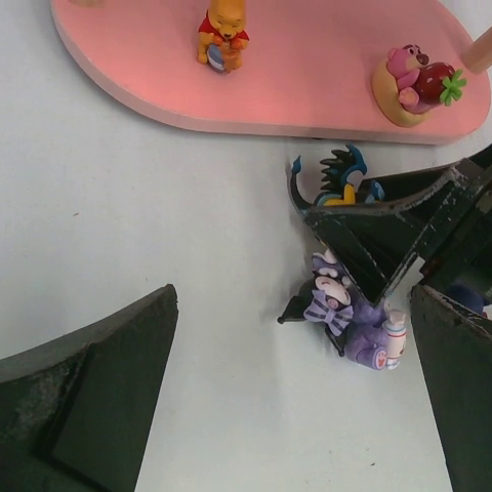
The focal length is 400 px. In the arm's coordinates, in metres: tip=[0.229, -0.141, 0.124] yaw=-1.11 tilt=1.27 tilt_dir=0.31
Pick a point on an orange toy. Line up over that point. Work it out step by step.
Orange toy: pixel (221, 30)
Going straight down, the gripper lands at: (214, 336)
Gap right in the picture: about -0.024 m
Gap up in the picture: about 0.174 m
Picture right, in the arm's axes = (cos(yaw), sin(yaw)) = (cos(-1.11), sin(-1.11)) = (0.445, -0.896)
Picture up, in the arm's axes = (-sin(yaw), cos(yaw)) = (0.896, 0.445)
Move = gap right * picture right + gap up * picture up = -0.024 * (0.445, -0.896) + 0.174 * (0.896, 0.445) = (0.145, 0.099) m
Target = tip + move = (0.229, -0.141) + (0.145, 0.099) = (0.374, -0.042) m
Length of the move = sqrt(0.145^2 + 0.099^2) = 0.176 m
Lined up to begin with (within 0.02 m)? 0.176 >= 0.02, so no
